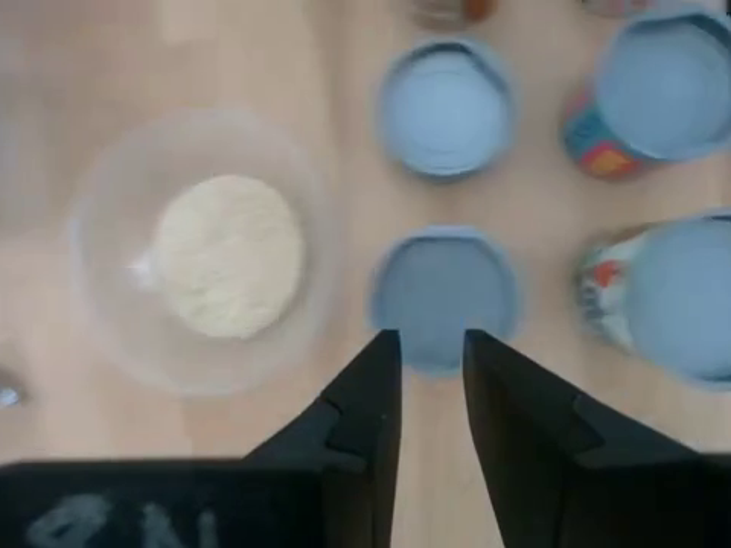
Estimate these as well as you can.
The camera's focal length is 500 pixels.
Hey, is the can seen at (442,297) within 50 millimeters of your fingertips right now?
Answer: No.
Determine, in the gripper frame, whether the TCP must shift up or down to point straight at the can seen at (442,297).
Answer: Down.
